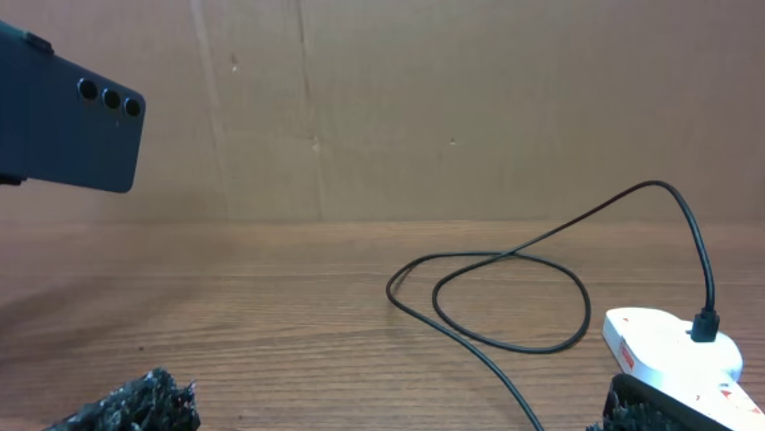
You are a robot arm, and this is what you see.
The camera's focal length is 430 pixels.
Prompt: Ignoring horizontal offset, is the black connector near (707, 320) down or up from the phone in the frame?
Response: down

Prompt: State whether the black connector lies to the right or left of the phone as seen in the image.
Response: right

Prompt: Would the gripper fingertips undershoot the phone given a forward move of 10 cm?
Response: Yes

